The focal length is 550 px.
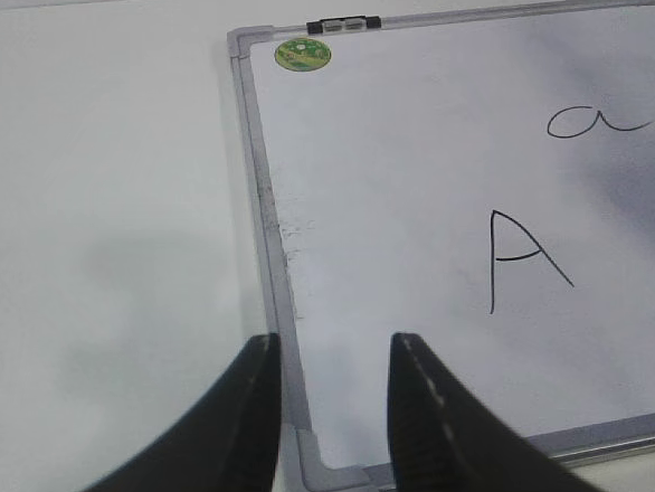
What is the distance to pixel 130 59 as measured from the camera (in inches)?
20.43

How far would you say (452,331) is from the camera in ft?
1.123

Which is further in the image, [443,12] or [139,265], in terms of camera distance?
[443,12]

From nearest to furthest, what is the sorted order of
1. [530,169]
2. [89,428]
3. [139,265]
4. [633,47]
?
1. [89,428]
2. [139,265]
3. [530,169]
4. [633,47]

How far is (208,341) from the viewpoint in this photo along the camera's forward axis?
0.341 m

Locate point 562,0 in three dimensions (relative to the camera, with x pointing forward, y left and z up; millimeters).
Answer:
(589, -253, 264)

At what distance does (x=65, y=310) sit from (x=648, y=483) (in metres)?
0.353

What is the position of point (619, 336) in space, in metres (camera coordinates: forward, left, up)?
(0.343, -0.179, -0.055)

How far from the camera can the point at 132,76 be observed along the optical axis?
50.4cm

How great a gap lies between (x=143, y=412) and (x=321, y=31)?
395 mm

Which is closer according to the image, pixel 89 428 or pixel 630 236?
pixel 89 428

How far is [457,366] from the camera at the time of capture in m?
0.329

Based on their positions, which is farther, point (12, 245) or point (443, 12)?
point (443, 12)

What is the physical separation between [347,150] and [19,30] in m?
0.365

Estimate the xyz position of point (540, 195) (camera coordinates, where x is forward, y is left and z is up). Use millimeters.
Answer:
(413, -159, 38)

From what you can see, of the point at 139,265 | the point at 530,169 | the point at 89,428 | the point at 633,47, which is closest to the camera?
the point at 89,428

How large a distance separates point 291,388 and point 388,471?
68 mm

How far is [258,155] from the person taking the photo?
17.26 inches

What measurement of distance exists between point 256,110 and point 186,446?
42.3cm

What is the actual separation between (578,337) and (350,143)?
220 mm

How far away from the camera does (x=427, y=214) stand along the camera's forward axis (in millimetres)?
400

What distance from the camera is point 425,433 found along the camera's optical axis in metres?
0.086

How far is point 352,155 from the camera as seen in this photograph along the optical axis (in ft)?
1.433
